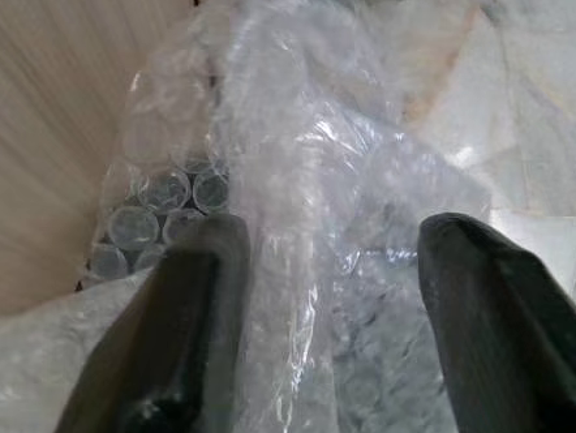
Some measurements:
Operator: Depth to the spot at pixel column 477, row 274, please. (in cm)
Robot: 7.4
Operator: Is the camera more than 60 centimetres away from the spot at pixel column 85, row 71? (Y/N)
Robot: N
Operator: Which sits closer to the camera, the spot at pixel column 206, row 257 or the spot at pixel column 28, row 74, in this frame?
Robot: spot at pixel column 206, row 257
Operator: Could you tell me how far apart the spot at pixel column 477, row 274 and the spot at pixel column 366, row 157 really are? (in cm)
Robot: 6.2
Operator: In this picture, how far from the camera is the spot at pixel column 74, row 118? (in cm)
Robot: 33.2
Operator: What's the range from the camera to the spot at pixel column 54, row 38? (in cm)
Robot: 27.1
